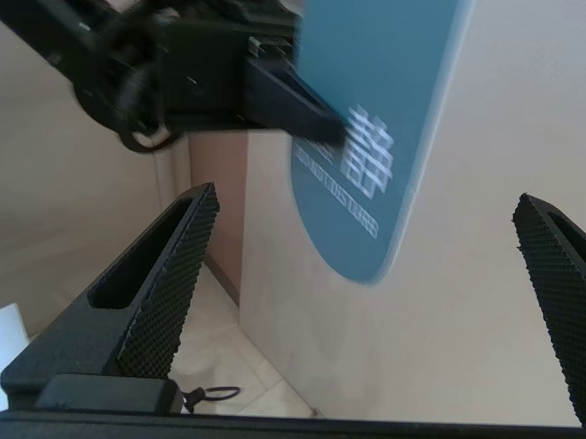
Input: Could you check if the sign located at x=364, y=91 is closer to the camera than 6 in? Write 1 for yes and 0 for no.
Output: 1
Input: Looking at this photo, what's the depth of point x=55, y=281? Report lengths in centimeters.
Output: ~94.2 cm
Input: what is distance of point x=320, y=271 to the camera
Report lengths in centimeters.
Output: ~58.7 cm
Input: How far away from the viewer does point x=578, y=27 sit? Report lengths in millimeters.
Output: ~246 mm
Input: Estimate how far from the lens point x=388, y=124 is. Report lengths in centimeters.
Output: ~12.1 cm
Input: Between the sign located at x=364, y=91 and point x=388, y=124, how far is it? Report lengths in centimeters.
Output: ~1.5 cm
